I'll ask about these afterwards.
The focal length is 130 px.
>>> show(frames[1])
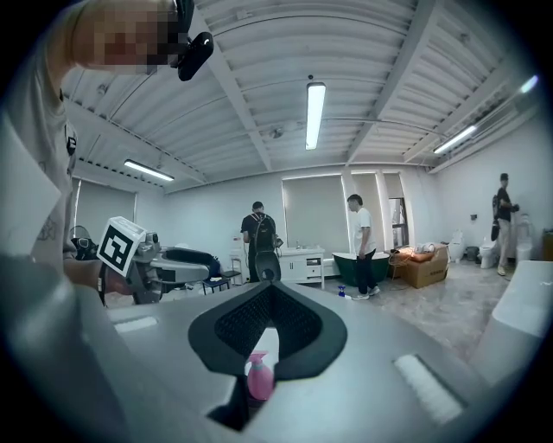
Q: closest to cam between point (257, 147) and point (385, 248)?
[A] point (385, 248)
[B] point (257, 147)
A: B
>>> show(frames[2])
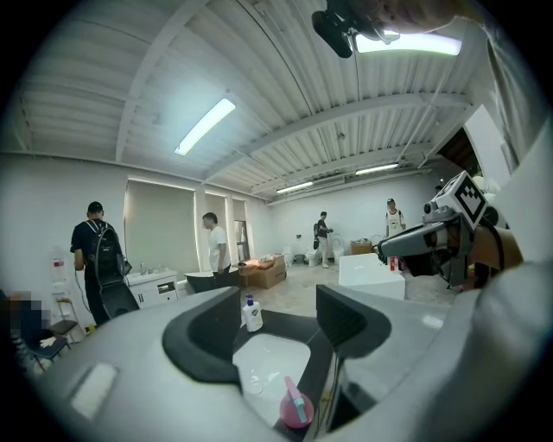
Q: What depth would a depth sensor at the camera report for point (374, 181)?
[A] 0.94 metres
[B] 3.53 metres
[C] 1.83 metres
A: B
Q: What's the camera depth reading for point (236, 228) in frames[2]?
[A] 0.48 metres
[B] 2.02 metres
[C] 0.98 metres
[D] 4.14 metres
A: D
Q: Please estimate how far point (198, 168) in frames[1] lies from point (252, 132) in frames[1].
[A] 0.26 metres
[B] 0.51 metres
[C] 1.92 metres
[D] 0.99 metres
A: C
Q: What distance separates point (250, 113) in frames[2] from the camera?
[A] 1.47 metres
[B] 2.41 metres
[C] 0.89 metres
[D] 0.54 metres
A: A
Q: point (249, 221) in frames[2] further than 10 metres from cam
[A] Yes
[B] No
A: B
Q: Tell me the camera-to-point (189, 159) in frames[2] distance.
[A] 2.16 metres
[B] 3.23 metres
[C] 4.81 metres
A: A
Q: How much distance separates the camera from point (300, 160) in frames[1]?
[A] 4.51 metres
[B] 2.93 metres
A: B
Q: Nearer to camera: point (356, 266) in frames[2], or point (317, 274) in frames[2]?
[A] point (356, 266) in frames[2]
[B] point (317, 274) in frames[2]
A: A
